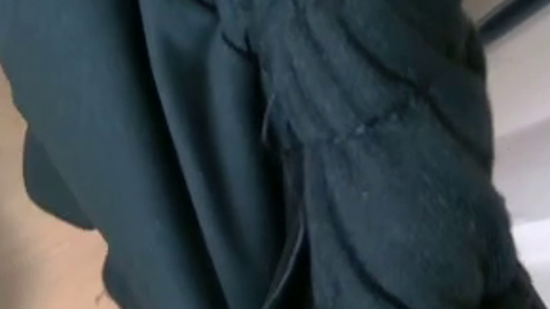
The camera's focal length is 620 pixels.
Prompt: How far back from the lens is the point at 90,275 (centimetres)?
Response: roughly 115.4 cm

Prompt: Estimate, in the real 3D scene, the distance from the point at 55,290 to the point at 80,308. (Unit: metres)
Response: roughly 0.053 m

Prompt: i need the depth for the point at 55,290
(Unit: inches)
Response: roughly 44.3 in

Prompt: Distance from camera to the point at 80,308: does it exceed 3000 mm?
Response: no

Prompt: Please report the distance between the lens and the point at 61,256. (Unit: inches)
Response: roughly 45.2 in

